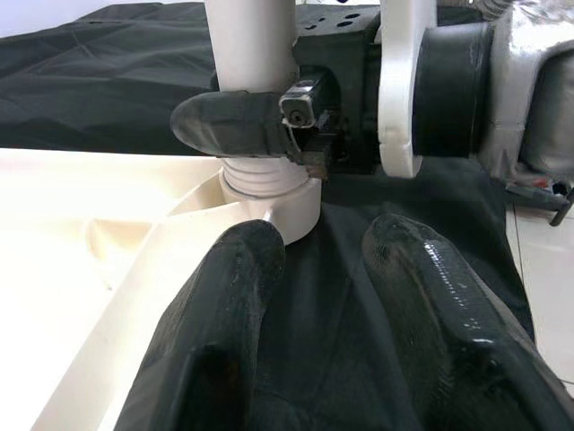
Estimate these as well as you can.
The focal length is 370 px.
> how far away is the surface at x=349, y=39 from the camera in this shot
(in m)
Roughly 0.118 m.
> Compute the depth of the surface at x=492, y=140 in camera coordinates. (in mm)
111 mm from the camera.
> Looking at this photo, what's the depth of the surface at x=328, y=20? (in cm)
13.6 cm or so.
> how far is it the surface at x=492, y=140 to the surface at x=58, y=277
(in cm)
approx 23.7 cm
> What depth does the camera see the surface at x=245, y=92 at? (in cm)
Estimated at 15.3 cm.
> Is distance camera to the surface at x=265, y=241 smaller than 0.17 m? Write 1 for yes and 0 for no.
1
